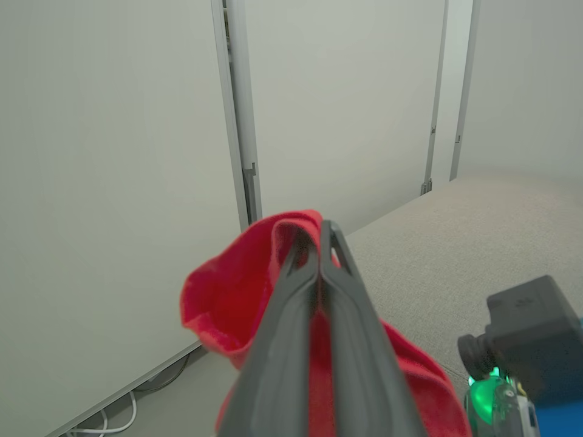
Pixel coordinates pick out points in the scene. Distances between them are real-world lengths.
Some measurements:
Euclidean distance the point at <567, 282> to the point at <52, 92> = 90.8 centimeters
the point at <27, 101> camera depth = 45.8 centimeters
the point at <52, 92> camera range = 47.3 centimeters
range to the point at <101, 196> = 56.1 centimeters
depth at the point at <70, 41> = 46.5 centimeters
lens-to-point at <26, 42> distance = 43.5 centimeters
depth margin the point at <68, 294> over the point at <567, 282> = 11.2 centimeters
